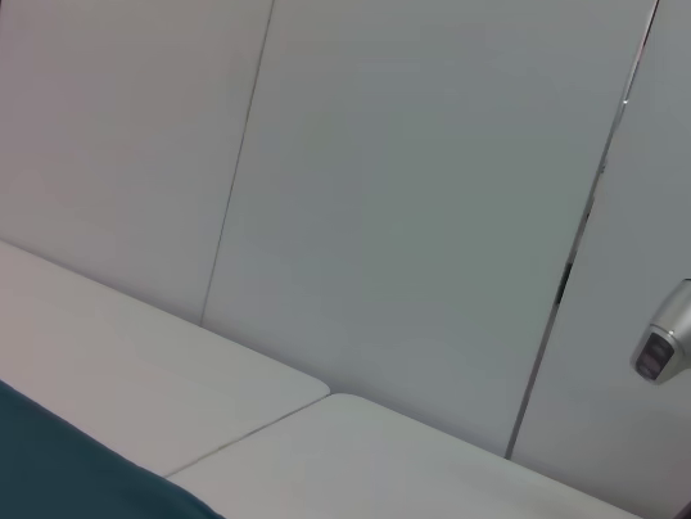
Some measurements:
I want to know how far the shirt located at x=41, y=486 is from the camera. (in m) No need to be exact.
0.53m or so.

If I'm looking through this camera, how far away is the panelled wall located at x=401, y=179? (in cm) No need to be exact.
It's roughly 82cm from the lens.

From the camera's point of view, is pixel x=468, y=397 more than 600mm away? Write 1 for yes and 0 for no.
1

